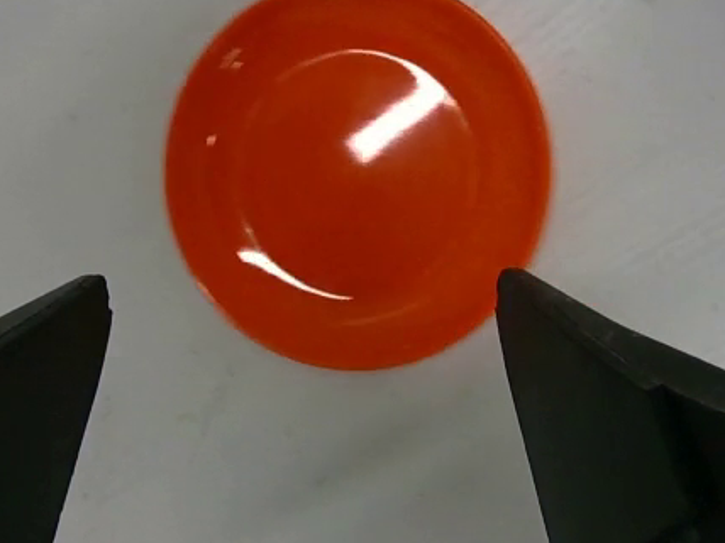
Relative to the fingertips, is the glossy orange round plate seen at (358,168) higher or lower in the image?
higher
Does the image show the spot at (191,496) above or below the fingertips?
below
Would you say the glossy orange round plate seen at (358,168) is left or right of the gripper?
right
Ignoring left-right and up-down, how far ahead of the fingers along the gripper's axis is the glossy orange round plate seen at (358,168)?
98 millimeters
